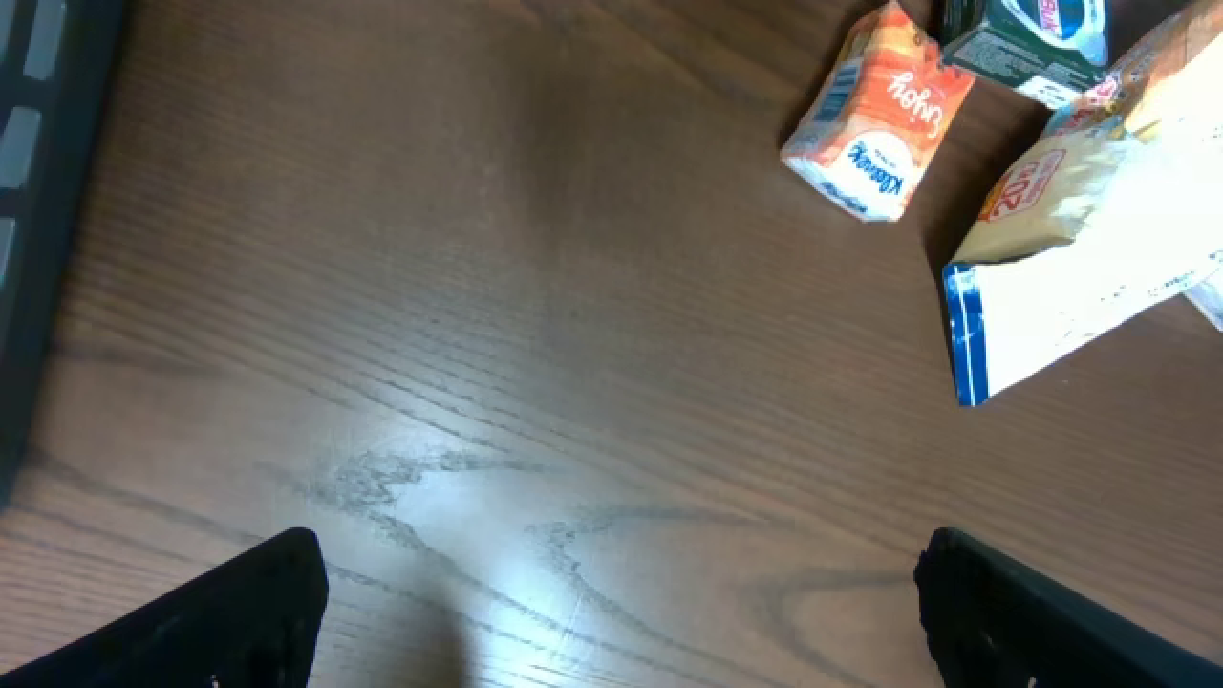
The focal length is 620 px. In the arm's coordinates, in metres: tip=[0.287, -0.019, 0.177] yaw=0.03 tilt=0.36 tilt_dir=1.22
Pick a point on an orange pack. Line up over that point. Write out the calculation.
Orange pack: pixel (864, 142)
Going straight down, the gripper lands at: (554, 372)
Gap right in the image ≈ 0.122 m
Gap up in the image ≈ 0.097 m
Image right, in the arm's axes = (cos(yaw), sin(yaw)) = (cos(0.03), sin(0.03)) = (1.000, 0.030)
Image up, in the arm's axes = (-sin(yaw), cos(yaw)) = (-0.030, 1.000)
Move = gap right × image right + gap up × image up = 0.122 × (1.000, 0.030) + 0.097 × (-0.030, 1.000) = (0.119, 0.101) m
Target = tip + move = (0.287, -0.019) + (0.119, 0.101) = (0.406, 0.082) m
Distance to move = √(0.119² + 0.101²) = 0.156 m
Already lined up (within 0.02 m)? 0.156 ≥ 0.02, so no
